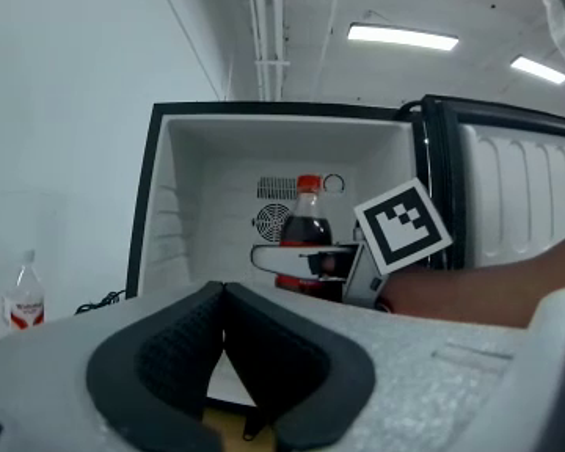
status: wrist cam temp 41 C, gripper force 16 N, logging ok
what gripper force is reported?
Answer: 16 N
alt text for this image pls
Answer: A marker-tagged gripper at a red-capped bottle of dark drink in front of an open fridge, seen past black gripper fingers.
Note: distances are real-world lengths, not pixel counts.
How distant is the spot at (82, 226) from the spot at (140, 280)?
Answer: approx 49.7 centimetres
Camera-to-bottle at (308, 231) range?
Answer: Roughly 28.0 centimetres.
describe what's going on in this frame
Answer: A small fridge or cooler stands open against a white wall, with its door swung out to the right. An arm reaches in from the right with a gripping device that has a black-and-white square marker on it, next to a dark drink bottle with a red cap. Black gripper fingers fill the foreground, and another bottle stands at the far left.
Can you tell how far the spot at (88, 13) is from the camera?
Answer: Depth: 36.7 centimetres.
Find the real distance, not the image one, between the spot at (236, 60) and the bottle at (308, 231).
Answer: About 301.1 centimetres, straight-line.
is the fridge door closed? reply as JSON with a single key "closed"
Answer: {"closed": false}
